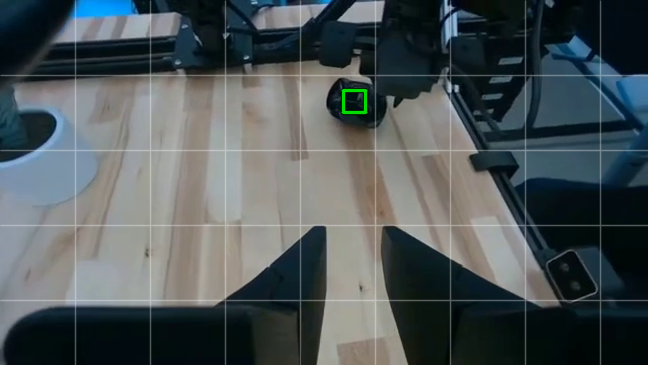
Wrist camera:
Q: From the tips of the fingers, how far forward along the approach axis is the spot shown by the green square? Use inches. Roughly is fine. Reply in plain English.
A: About 14 in.
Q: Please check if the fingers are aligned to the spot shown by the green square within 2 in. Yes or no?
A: yes
